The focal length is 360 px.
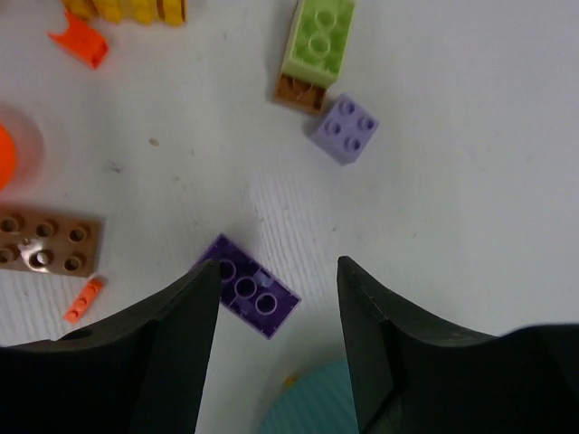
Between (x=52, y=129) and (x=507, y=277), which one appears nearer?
(x=52, y=129)

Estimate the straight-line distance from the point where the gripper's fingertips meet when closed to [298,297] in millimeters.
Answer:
88

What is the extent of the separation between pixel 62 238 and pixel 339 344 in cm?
18.5

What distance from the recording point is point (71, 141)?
19.9 cm

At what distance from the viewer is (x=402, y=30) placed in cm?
25.0

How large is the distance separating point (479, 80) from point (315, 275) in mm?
194

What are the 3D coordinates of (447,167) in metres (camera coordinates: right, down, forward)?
(0.116, -0.039, 0.266)

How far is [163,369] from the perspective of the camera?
3.25 inches

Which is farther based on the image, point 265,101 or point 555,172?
point 555,172

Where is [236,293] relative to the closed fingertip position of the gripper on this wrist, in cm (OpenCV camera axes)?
(-2.6, 2.3, 5.4)

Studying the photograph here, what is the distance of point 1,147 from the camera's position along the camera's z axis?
17.5 cm

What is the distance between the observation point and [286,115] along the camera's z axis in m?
0.23

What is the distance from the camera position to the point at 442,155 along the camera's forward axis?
0.866 ft

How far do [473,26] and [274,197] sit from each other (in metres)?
0.20

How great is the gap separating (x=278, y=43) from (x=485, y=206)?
0.642 ft

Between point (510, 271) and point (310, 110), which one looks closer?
point (310, 110)

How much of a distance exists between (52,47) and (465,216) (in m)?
0.29

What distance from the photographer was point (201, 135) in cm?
21.7

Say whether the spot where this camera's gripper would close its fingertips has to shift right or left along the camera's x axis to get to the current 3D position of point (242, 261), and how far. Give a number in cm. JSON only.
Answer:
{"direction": "left", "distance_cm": 2.3}

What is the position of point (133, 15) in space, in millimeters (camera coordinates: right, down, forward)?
(-88, -113, 197)

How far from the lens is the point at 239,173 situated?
0.737 feet

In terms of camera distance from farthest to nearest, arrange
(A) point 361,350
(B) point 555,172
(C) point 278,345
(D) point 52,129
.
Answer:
(B) point 555,172 → (C) point 278,345 → (D) point 52,129 → (A) point 361,350

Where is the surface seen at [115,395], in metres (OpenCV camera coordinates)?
(-0.030, 0.030, 0.061)

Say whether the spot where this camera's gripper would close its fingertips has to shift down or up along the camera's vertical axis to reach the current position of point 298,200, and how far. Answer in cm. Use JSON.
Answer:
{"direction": "up", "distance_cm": 3.2}

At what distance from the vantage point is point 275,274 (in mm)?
234

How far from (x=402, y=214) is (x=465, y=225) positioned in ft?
0.18

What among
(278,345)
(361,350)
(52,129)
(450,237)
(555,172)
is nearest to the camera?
(361,350)
